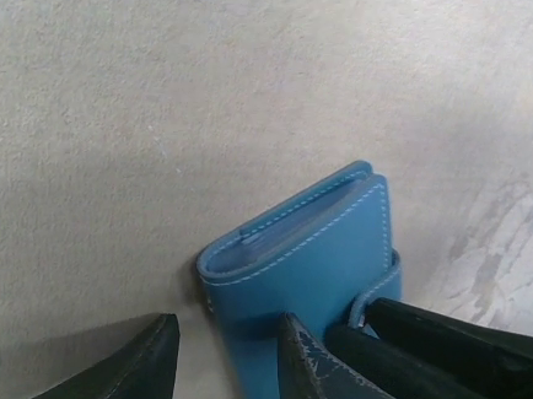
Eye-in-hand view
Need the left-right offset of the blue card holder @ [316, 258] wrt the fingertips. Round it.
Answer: 1 in right
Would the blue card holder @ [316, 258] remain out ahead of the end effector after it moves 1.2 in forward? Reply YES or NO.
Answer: NO
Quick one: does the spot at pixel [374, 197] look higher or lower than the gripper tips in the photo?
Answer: higher
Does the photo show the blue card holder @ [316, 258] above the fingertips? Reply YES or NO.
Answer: YES
